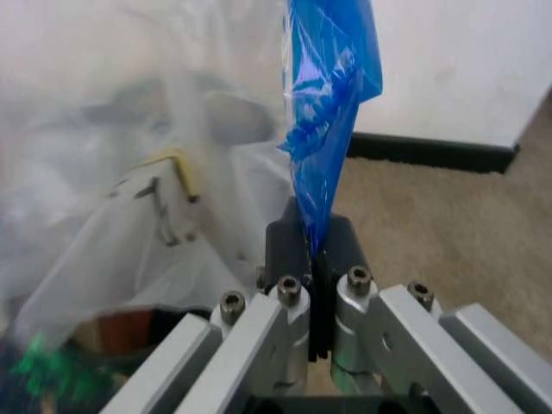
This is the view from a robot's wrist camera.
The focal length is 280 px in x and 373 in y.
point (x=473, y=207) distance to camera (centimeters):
53
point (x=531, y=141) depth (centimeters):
60
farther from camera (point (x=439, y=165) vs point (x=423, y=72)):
point (x=439, y=165)
